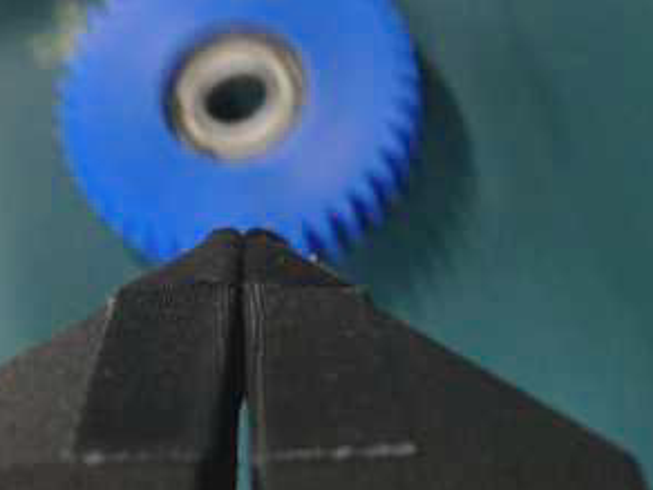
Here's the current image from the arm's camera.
**Let me know the depth of the spot at pixel (34, 372). [cm]**
10.6 centimetres

**how far away is the spot at pixel (195, 104) from the camera in this shot
[cm]**
33.5 centimetres

**distance the spot at pixel (106, 41) and the spot at pixel (195, 104)
[cm]**
2.6 centimetres

